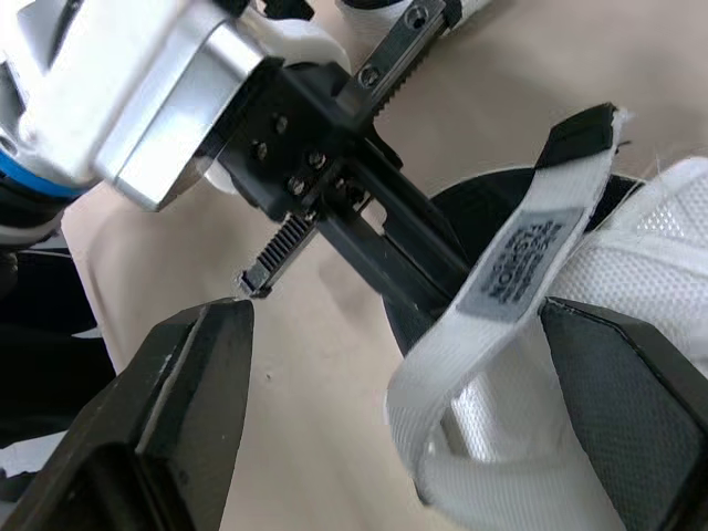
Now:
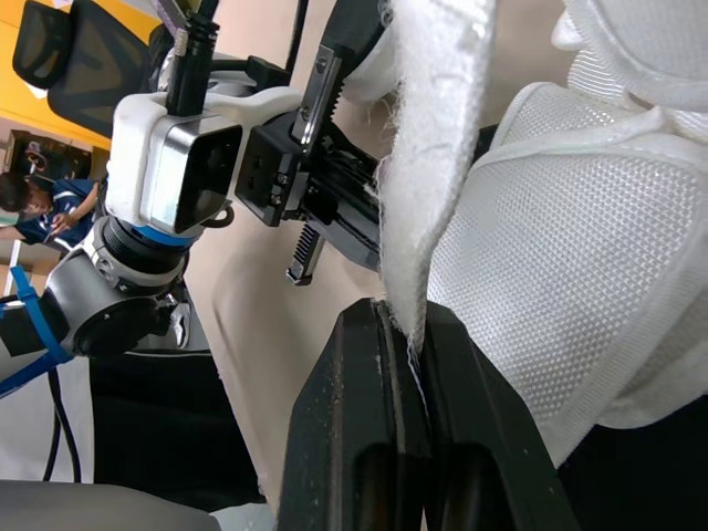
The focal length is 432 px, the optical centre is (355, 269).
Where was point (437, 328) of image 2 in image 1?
on the gripper
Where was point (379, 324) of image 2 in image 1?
on the gripper
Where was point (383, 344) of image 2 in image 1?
on the gripper
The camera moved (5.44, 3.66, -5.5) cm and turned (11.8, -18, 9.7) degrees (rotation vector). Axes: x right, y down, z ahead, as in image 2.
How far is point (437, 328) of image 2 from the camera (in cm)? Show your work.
Match in image 1: it moves with the camera, so can't triangulate
Depth by eye ≈ 7.3 cm
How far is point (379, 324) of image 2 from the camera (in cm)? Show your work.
Match in image 1: it moves with the camera, so can't triangulate
Depth by eye ≈ 7.4 cm
